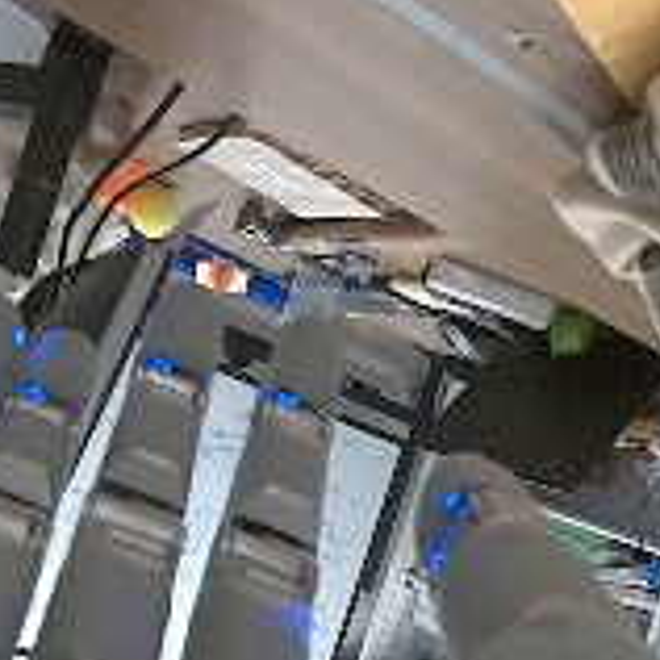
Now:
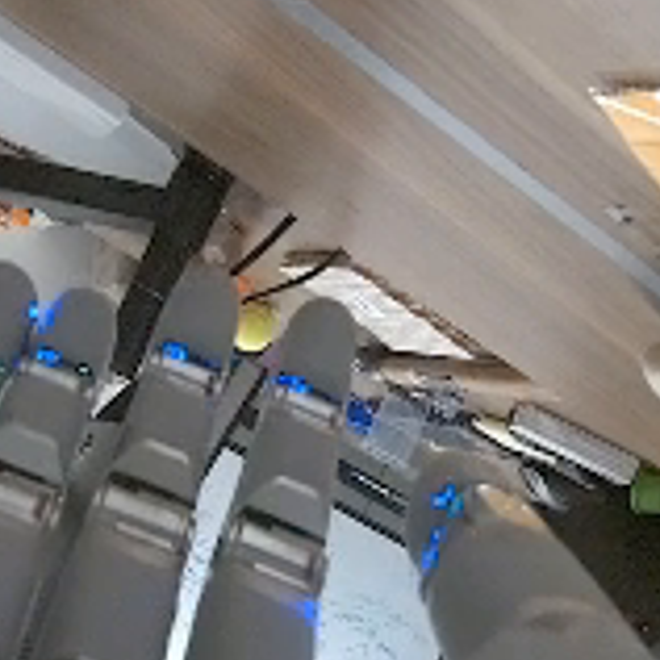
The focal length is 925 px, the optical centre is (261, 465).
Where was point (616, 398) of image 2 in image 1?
[528, 240]
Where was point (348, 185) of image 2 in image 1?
[235, 42]
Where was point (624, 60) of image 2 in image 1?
out of view
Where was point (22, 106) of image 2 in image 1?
out of view
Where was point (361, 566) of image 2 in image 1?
hidden
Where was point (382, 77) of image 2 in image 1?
out of view
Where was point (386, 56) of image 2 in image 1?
out of view
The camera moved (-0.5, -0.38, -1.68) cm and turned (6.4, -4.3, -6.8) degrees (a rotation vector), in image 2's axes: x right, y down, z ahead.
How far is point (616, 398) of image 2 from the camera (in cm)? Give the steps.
Same point in image 1: (528, 240)
Lens distortion: small, but non-square pixels can throw off triangulation
Estimated depth ≈ 74.6 cm
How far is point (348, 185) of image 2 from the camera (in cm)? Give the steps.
Same point in image 1: (235, 42)
Lens distortion: small, but non-square pixels can throw off triangulation
Estimated depth ≈ 60.0 cm
